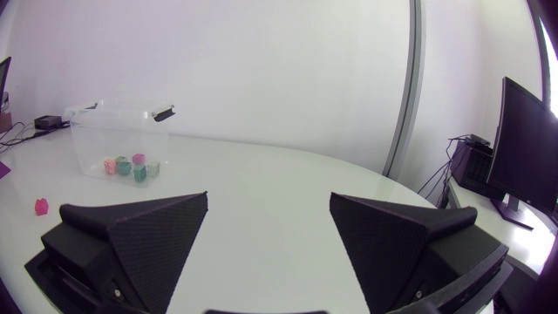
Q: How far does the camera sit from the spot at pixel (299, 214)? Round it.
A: Close to 40 centimetres.
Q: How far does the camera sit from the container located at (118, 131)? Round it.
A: Close to 32 centimetres.
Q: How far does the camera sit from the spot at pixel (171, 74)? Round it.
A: Close to 70 centimetres.
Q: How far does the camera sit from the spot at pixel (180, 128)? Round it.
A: Close to 78 centimetres.
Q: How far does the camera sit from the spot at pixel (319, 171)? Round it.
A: Close to 63 centimetres.
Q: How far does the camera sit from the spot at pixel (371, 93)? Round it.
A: Close to 80 centimetres.
